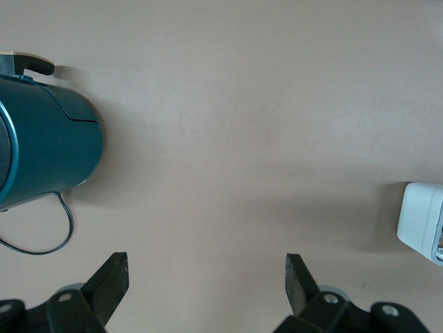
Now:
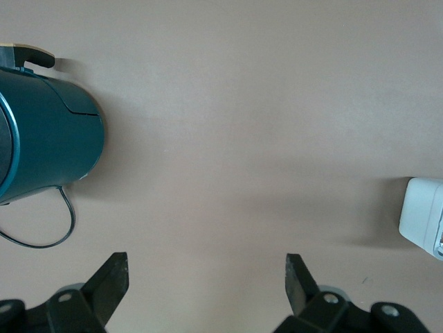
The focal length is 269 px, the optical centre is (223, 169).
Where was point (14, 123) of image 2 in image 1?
[13, 130]
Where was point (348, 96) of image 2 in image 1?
[345, 102]
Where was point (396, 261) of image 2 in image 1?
[395, 266]
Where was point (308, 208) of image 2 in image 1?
[306, 213]
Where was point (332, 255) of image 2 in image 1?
[331, 260]
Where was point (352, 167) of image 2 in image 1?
[350, 172]
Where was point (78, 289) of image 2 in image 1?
on the gripper
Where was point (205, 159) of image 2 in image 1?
[204, 165]
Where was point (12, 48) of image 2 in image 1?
[12, 56]
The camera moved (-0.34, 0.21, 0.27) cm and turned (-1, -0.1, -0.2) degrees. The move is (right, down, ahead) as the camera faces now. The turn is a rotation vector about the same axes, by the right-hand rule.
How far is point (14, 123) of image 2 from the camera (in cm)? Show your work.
Match in image 1: (13, 130)
Lens distortion: small
Without the rotation = (13, 130) rotated by (1, 0.1, 0.2) degrees = (13, 125)
Parallax in y = 125 - 123 = 2 px, too small to triangulate
Depth ≈ 35.4 cm
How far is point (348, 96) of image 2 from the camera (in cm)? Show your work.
Match in image 1: (345, 102)
Lens distortion: small
Without the rotation = (345, 102) rotated by (1, 0.1, 0.2) degrees = (346, 97)
Parallax in x = 346 - 348 = -2 px, too small to triangulate
Depth ≈ 58.5 cm
